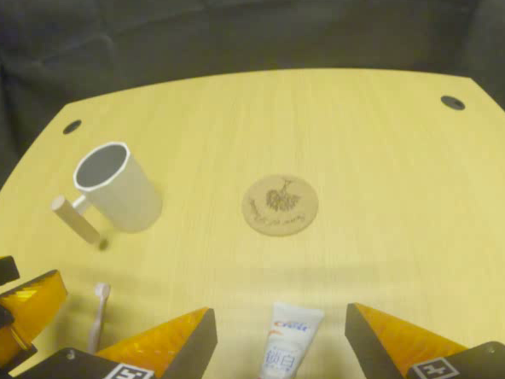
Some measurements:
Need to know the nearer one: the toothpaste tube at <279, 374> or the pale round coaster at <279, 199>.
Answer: toothpaste tube
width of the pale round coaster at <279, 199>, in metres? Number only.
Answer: 0.091
